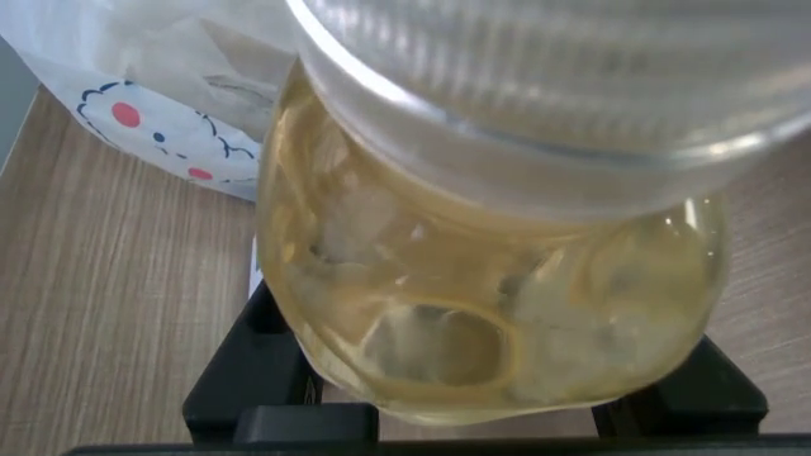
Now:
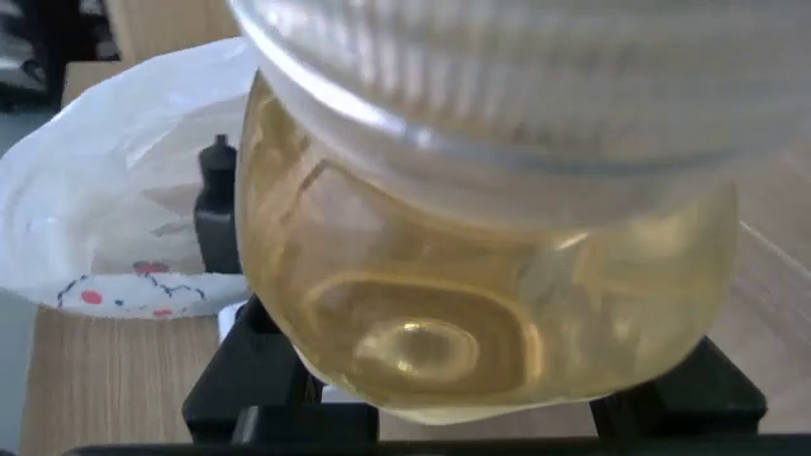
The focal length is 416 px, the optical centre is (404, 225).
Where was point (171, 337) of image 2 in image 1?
[195, 209]
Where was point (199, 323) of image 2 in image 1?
[232, 207]
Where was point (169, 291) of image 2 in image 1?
[227, 149]
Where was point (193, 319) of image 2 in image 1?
[225, 199]
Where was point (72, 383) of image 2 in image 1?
[57, 214]
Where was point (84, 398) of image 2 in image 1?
[67, 240]
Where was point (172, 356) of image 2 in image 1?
[192, 233]
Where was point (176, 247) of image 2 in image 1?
[228, 107]
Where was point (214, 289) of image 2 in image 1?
hidden
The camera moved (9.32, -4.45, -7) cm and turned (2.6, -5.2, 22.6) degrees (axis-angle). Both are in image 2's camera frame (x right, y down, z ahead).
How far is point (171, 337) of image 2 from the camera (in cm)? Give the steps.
Same point in image 1: (195, 209)
Lens distortion: small
Without the rotation = (195, 209) rotated by (-2.6, 5.2, -22.6) degrees = (252, 299)
Disparity in x = 252 - 171 = 81 px
Pixels from centre = 252 - 404 = -152 px
Depth = (focal length · move right - pixels from centre · move ahead) / disparity = (416 · 9.32 - (-152) · (-7)) / 81 = (3877.12 - 1064) / 81 = 2813.12 / 81 = 34.7 cm
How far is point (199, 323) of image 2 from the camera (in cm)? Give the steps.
Same point in image 1: (232, 207)
Lens distortion: small
Without the rotation = (232, 207) rotated by (-2.6, 5.2, -22.6) degrees = (283, 284)
Disparity in x = 283 - 199 = 84 px
Pixels from centre = 283 - 404 = -121 px
Depth = (focal length · move right - pixels from centre · move ahead) / disparity = (416 · 9.32 - (-121) · (-7)) / 84 = (3877.12 - 847) / 84 = 3030.12 / 84 = 36.1 cm
